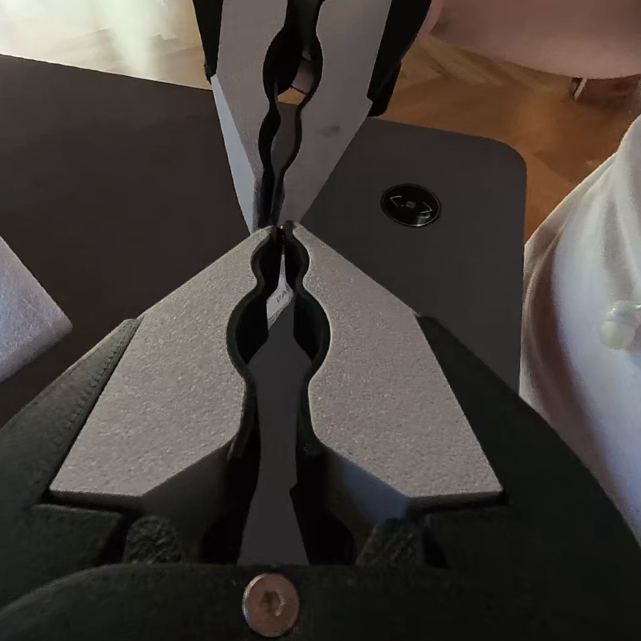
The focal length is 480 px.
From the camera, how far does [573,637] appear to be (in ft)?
0.187

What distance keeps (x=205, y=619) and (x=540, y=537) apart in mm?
41

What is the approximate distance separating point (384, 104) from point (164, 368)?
16.0cm

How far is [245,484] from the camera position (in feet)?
0.582

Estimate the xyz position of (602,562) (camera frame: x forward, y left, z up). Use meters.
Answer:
(0.063, -0.033, -0.028)

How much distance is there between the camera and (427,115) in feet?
6.607

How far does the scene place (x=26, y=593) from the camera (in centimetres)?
5.6

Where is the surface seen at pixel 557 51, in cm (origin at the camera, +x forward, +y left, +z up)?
(29.9, -14.9, 17.3)

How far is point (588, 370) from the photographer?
0.740 ft

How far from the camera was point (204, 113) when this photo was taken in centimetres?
32.0

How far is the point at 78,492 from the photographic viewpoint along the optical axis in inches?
2.58

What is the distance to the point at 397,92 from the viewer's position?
6.834 ft

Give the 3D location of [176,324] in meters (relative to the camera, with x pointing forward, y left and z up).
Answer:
(0.093, 0.029, 0.000)

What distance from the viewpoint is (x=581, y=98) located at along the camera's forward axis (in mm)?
2106

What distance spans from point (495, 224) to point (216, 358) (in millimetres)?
232

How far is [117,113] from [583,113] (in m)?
2.271
